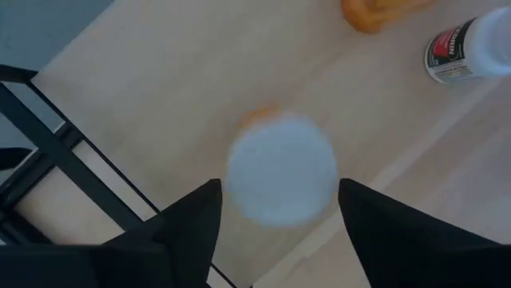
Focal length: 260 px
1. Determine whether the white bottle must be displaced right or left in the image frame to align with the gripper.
Left.
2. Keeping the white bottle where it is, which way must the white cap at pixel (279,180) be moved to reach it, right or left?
Right.
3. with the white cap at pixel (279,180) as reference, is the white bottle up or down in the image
Up.
